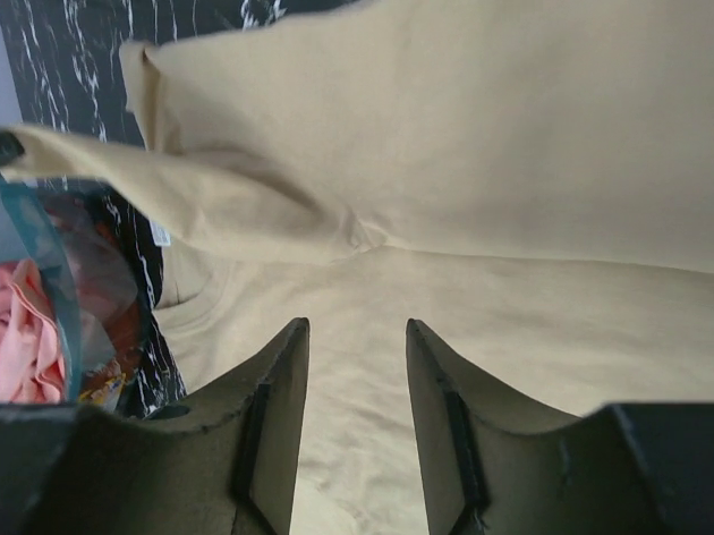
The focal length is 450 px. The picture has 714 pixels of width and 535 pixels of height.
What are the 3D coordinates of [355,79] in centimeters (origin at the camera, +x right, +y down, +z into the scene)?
(-0.1, -9.2, 21.7)

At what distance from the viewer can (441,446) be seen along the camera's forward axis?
8.7 cm

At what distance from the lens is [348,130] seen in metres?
0.226

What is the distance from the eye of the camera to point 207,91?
29.5cm

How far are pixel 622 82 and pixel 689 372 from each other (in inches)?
3.95

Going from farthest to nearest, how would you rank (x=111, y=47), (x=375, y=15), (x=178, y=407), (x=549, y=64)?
1. (x=111, y=47)
2. (x=375, y=15)
3. (x=549, y=64)
4. (x=178, y=407)

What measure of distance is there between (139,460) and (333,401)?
0.787 feet

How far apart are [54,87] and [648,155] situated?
56.6 cm

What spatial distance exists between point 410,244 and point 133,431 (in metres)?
0.182

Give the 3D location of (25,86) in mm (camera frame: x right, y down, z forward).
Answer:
(-407, -222, 546)

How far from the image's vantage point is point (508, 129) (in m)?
0.173

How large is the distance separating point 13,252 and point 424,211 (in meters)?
0.392

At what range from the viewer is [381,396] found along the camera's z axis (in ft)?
0.811

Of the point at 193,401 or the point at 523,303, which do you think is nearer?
the point at 193,401

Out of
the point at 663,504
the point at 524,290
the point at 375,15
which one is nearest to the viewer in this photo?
the point at 663,504

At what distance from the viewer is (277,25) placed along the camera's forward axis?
0.796ft

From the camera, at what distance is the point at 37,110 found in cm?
53.5

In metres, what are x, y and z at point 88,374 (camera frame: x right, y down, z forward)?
(-0.239, 0.096, 0.394)

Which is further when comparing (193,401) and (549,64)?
(549,64)

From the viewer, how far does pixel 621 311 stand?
0.158 m

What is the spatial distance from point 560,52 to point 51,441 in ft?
0.588

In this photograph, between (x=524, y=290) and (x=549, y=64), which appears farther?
(x=524, y=290)

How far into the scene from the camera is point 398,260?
0.222m
